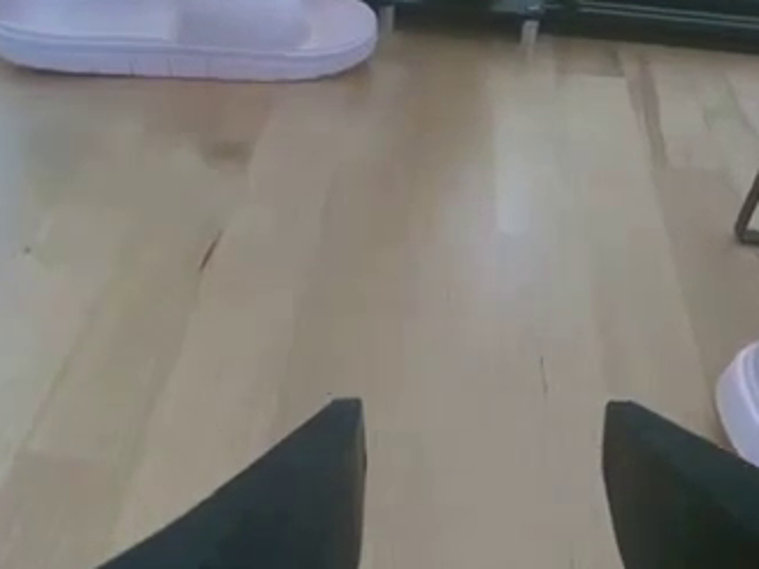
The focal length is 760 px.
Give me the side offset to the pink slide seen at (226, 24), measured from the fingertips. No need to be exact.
left: 12 cm
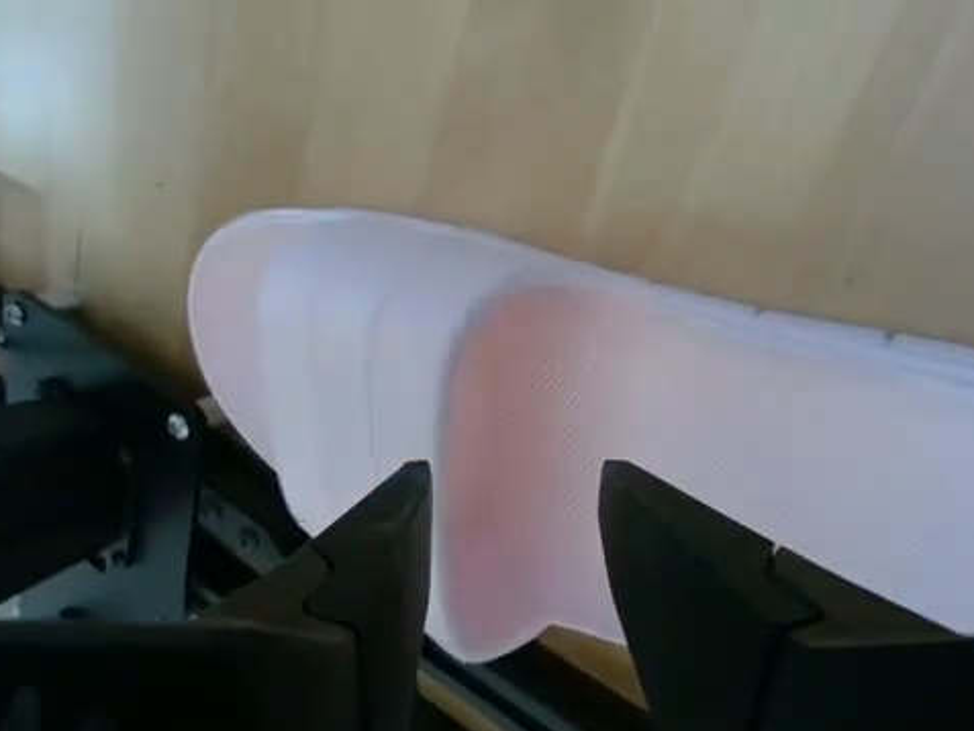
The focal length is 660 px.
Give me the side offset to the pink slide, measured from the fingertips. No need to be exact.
left: 2 cm
